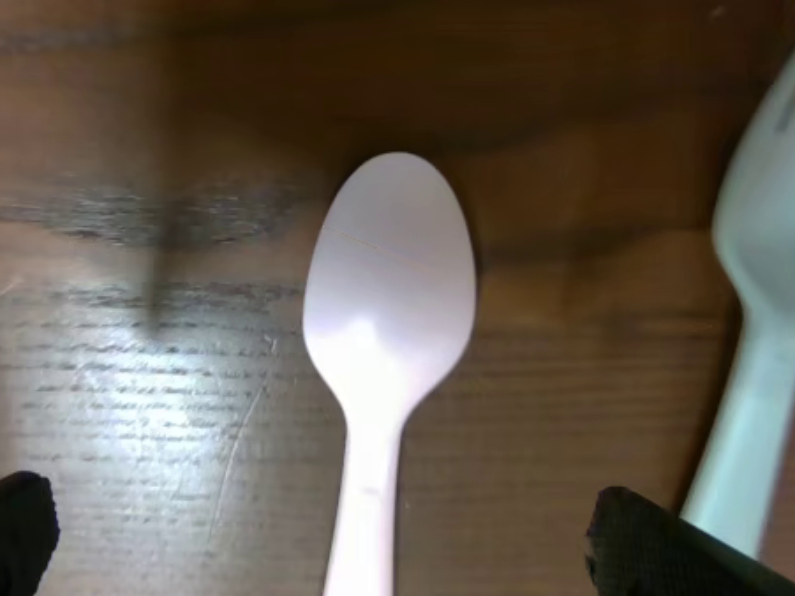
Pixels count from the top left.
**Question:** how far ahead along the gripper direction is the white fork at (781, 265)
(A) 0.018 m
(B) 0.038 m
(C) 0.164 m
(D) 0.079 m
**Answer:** (B)

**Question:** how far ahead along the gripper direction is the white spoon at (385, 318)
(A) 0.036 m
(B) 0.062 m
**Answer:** (A)

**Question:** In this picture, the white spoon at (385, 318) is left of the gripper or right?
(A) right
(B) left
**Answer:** (A)

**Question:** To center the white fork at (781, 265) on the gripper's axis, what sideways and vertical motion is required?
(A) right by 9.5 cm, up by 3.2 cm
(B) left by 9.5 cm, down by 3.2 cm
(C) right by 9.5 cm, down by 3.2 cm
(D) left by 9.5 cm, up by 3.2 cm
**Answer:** (A)

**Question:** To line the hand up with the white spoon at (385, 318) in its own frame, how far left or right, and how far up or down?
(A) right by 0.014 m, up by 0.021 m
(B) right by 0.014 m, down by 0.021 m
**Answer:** (A)

